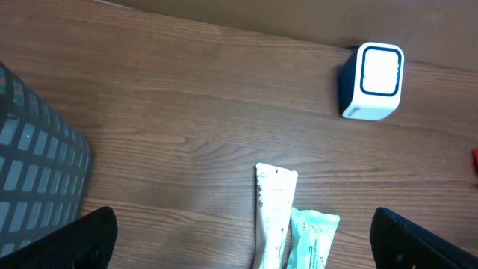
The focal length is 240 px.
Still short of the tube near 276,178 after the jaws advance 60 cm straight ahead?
No.

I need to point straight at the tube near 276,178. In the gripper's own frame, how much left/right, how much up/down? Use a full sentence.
The alignment correction needed for the tube near 276,178 in the gripper's own frame is 2.5 in to the right and 7.0 in down.

